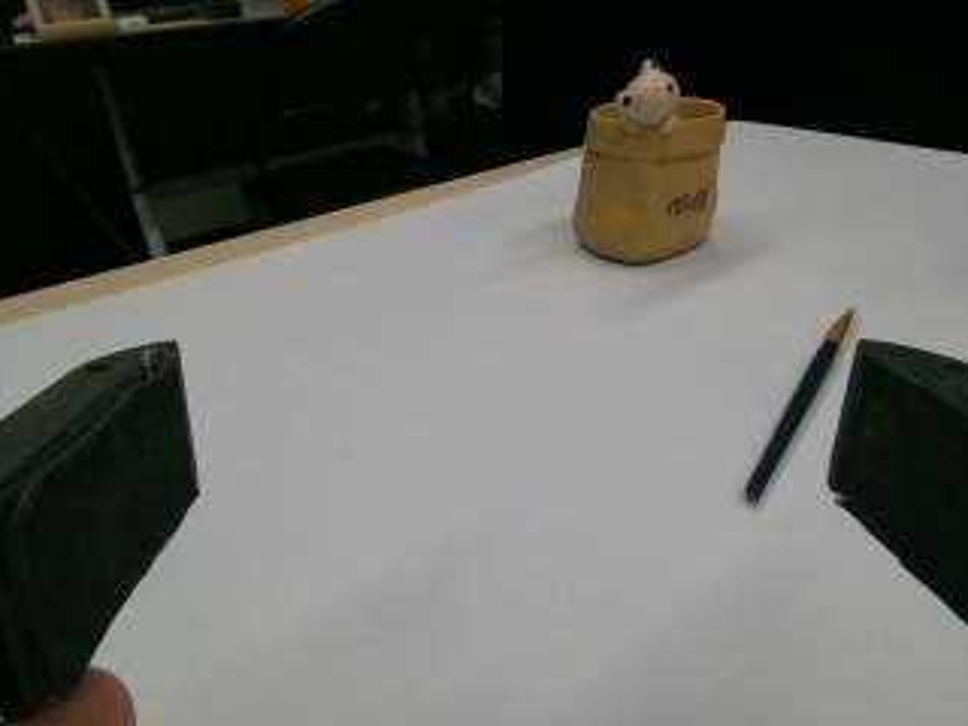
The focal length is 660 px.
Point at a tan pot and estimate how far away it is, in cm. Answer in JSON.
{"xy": [651, 170], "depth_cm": 35.2}
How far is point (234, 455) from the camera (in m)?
0.26
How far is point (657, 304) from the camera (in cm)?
33.9
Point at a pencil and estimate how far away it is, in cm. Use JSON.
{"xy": [821, 367], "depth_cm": 26.9}
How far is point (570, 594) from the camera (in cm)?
19.0
